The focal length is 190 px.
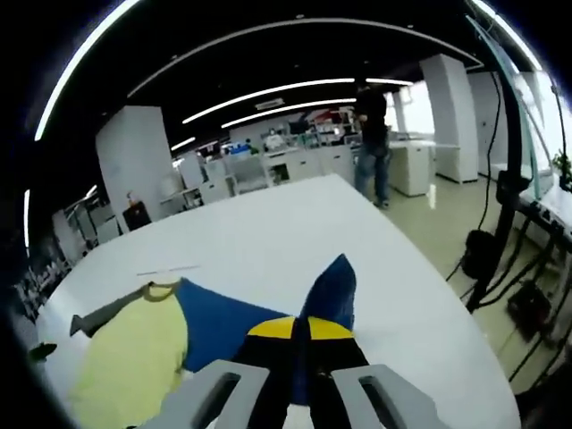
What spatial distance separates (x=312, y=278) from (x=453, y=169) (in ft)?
12.444

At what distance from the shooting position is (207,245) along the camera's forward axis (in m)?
0.506

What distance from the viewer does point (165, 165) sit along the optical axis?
260.8 cm

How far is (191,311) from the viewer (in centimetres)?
26.0

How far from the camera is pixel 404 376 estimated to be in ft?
0.405

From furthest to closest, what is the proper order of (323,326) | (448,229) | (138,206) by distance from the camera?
(138,206) > (448,229) > (323,326)

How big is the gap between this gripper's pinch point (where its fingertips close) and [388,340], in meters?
0.119

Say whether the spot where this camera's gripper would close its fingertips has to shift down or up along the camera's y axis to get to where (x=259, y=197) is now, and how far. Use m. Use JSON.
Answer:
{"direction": "up", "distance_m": 0.202}

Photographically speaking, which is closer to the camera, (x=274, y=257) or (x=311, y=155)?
(x=274, y=257)

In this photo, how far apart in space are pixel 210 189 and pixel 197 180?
0.252m

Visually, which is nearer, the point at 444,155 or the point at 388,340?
the point at 388,340

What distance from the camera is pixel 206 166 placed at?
7.069 feet

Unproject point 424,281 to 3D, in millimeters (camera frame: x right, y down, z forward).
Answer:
(184, 75, 221)

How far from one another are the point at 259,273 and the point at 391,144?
8.586 feet

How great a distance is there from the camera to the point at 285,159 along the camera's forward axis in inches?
84.47

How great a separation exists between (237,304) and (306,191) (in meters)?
0.551

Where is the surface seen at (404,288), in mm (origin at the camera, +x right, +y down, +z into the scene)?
(148, 80, 222)

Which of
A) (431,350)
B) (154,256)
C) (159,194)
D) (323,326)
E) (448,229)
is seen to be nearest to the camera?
(323,326)

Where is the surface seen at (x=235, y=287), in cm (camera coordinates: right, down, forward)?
(-10.9, 10.3, 32.0)

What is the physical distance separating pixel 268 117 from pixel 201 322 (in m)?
5.621

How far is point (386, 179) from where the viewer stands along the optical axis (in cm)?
194.3

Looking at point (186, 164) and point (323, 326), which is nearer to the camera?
point (323, 326)

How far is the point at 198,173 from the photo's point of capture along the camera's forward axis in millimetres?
2179

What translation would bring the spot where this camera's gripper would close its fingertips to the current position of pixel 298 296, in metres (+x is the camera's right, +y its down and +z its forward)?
(-0.008, 0.045, 0.147)

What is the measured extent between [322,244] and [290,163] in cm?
196.6

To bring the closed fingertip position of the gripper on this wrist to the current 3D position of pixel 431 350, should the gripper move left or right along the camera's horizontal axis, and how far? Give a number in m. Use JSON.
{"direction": "right", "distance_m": 0.134}

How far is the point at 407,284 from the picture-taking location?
0.226 meters
